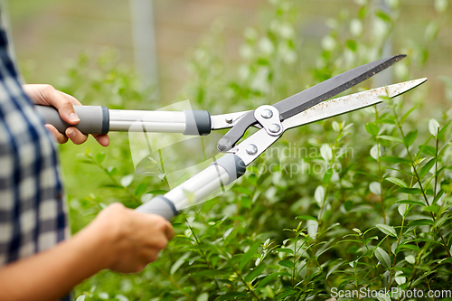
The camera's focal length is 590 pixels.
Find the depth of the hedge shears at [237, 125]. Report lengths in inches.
About 32.7 in.
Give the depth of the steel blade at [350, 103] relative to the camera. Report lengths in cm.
About 83.2 cm.
